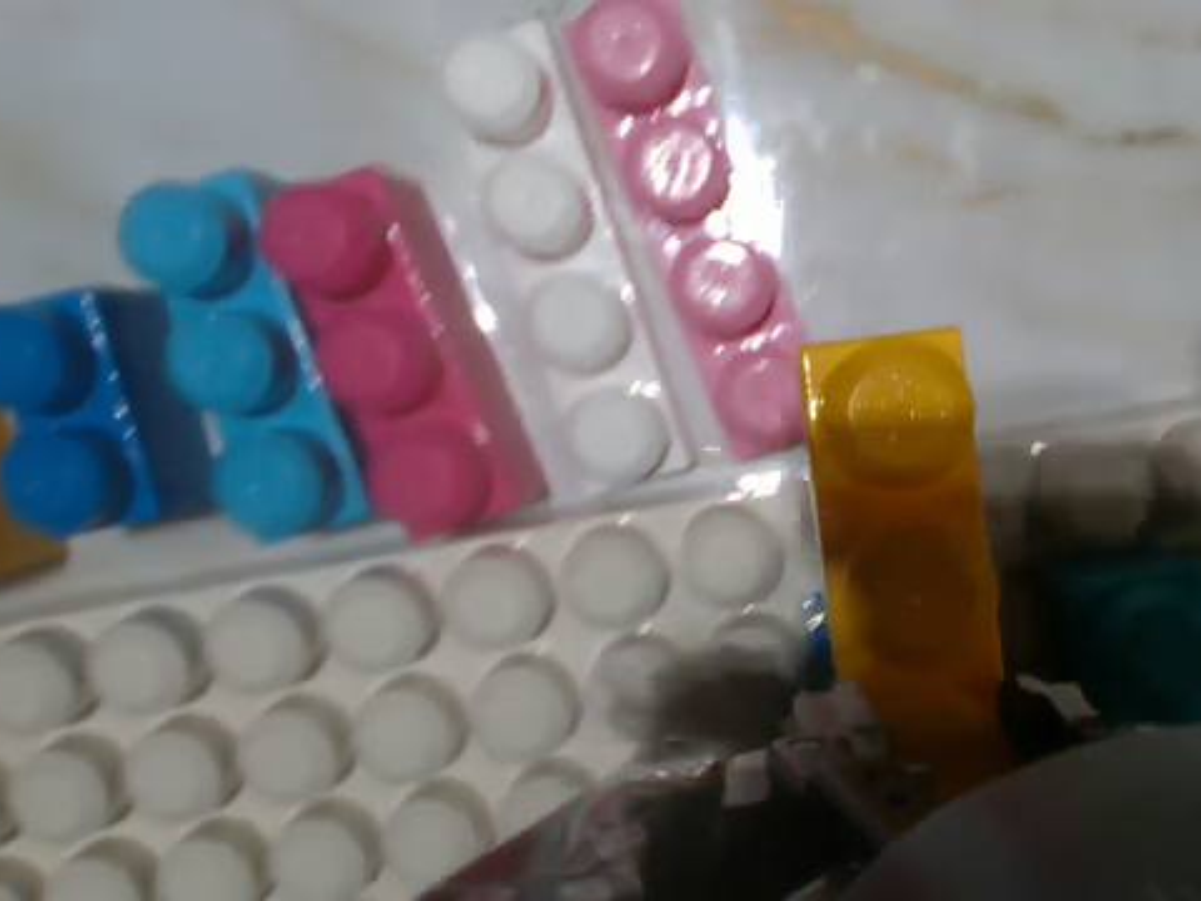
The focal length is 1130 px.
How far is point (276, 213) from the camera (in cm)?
26.6
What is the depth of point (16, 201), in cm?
32.3
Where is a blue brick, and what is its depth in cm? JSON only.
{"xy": [238, 359], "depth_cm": 27.1}
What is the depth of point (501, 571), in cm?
29.5
